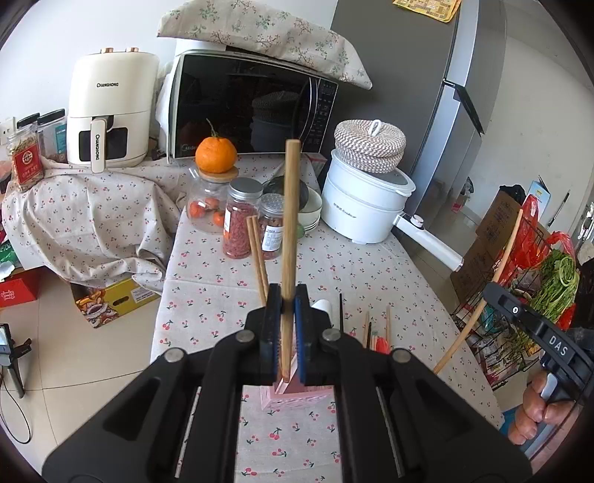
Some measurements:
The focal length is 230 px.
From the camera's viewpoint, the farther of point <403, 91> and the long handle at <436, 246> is point <403, 91>.
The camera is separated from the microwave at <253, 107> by 48.7 cm.
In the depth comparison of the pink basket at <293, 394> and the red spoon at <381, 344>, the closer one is the pink basket.
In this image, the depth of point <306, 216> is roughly 48.0 cm.
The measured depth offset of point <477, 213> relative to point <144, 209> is 158.4 cm.
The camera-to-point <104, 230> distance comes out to 42.2 cm.
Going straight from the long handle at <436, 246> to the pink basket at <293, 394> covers 46.6 cm.
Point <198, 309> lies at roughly 32.4 cm from the camera.
